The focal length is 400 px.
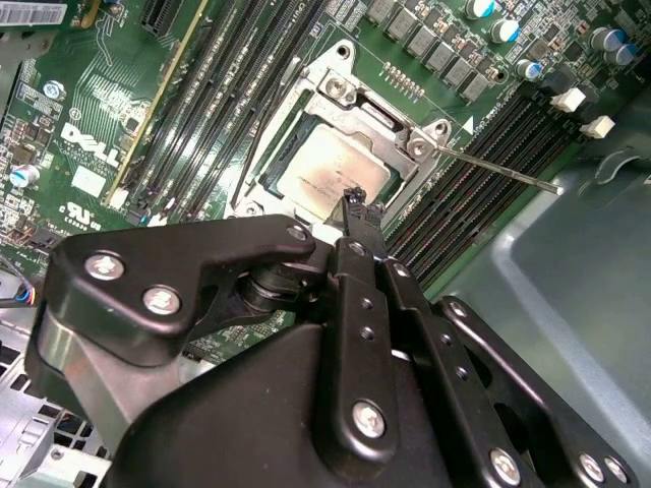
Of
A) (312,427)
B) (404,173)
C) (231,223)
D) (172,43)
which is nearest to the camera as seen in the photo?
(312,427)

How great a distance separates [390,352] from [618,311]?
112 millimetres

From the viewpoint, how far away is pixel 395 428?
0.066 meters

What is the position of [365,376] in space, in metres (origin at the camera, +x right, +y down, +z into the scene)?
(0.008, 0.025, 0.073)

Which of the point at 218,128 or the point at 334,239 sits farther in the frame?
the point at 218,128

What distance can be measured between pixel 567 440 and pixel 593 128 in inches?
5.38

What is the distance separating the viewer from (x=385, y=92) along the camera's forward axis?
0.176 m

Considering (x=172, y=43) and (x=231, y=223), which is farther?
(x=172, y=43)

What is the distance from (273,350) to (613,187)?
171 mm

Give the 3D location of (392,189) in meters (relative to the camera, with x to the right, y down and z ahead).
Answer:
(0.033, -0.025, 0.195)

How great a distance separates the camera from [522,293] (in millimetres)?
184

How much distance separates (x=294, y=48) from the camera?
16.5 cm

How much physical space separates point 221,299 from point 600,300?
14.2cm

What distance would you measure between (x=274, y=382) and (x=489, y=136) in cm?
16.0

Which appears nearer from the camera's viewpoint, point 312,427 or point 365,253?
point 312,427

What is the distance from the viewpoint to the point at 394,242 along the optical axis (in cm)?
21.1

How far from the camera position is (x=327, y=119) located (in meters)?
0.174

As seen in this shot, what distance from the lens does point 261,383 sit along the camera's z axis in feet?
0.228

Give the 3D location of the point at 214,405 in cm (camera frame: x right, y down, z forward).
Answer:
(-1.7, 2.5, 6.2)

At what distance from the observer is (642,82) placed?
17.8cm

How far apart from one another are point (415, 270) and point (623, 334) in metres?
0.099

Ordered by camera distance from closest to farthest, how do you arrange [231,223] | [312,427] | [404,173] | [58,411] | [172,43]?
[312,427] < [231,223] < [172,43] < [404,173] < [58,411]

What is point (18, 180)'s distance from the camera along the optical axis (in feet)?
0.593
